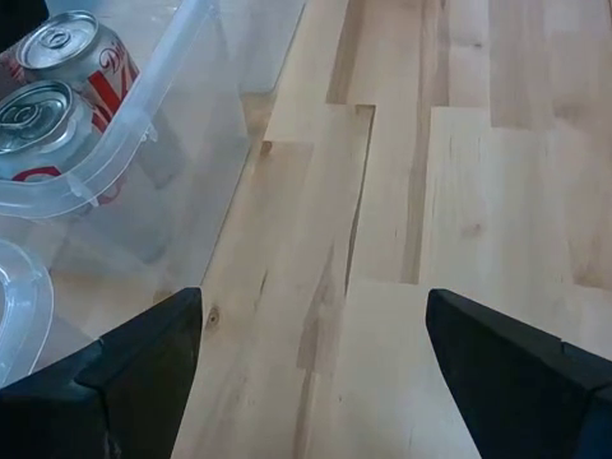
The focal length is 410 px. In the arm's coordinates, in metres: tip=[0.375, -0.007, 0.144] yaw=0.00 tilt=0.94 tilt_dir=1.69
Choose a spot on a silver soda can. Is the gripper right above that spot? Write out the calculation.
Silver soda can: at (73, 51)
Where the gripper would land: (341, 409)
Offset right in the picture ≈ -0.137 m
Offset up in the picture ≈ 0.178 m
Picture right, in the arm's axes = (cos(yaw), sin(yaw)) = (cos(0.00), sin(0.00)) = (1.000, 0.000)
Picture up, in the arm's axes = (-sin(yaw), cos(yaw)) = (0.000, 1.000)
Move = offset right × picture right + offset up × picture up = -0.137 × (1.000, 0.000) + 0.178 × (0.000, 1.000) = (-0.137, 0.178) m
New position = tip + move = (0.375, -0.007) + (-0.137, 0.178) = (0.238, 0.171) m
Length of the move = √((-0.137)² + 0.178²) = 0.225 m
Lined up (within 0.02 m)? 0.225 ≥ 0.02, so no
